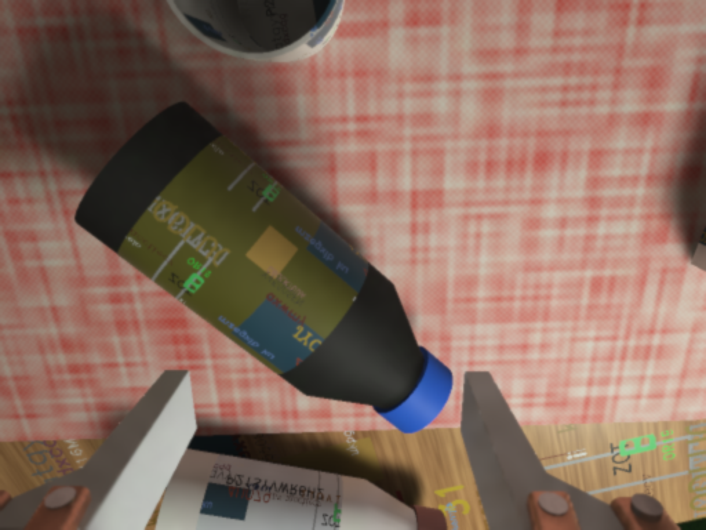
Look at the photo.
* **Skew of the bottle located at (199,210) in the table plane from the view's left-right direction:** 43°
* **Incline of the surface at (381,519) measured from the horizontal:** 69°
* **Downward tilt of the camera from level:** 69°
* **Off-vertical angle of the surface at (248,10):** 89°
